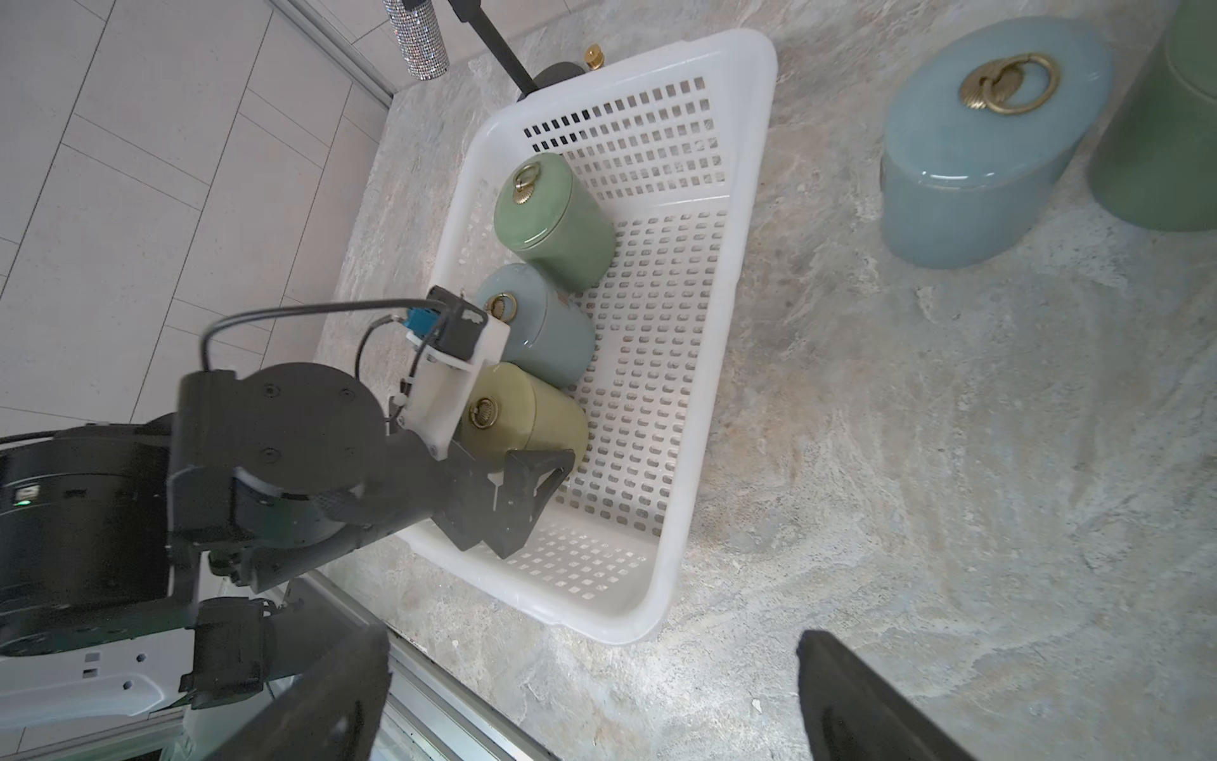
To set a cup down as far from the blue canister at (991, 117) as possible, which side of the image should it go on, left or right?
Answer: left
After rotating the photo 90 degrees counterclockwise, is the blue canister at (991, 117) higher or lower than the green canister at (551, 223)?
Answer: higher
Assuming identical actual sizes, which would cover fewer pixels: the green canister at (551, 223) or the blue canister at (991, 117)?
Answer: the green canister
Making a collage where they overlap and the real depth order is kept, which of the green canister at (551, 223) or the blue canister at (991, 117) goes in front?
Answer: the blue canister
